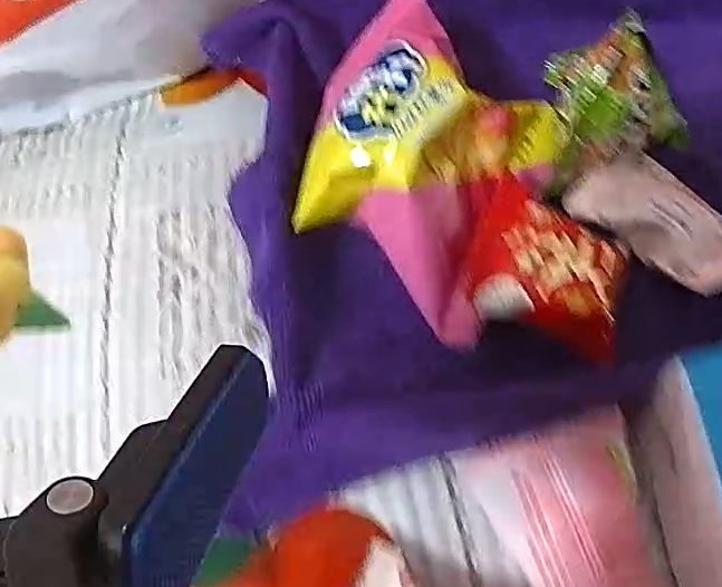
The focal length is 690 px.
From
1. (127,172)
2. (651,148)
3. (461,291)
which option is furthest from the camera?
(127,172)

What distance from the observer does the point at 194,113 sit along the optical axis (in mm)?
318

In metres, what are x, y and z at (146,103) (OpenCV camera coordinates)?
(-0.111, -0.091, 0.326)

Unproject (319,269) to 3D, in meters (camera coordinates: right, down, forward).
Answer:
(-0.015, -0.008, 0.245)

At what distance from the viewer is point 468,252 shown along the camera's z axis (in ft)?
0.75

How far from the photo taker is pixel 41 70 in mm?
280

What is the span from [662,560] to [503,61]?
0.23 metres

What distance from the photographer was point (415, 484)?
0.23m

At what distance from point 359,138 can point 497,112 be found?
0.176 feet

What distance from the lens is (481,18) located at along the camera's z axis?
30.8cm

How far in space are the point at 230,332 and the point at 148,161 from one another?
99mm

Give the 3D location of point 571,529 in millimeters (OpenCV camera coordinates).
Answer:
(62, 75, 198)

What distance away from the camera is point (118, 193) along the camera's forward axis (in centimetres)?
30.1

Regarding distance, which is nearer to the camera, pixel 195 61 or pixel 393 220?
pixel 393 220

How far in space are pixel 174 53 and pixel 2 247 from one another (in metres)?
0.12

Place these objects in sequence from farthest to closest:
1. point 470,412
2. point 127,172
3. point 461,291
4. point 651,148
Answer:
point 127,172 > point 651,148 > point 461,291 > point 470,412

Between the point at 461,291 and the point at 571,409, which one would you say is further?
the point at 461,291

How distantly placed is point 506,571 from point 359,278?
0.381ft

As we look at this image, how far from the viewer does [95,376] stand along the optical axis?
26.0 cm

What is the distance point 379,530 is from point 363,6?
0.748 ft

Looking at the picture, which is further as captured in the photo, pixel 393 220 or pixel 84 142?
pixel 84 142

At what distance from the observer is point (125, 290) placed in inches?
10.89

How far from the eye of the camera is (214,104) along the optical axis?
320 millimetres
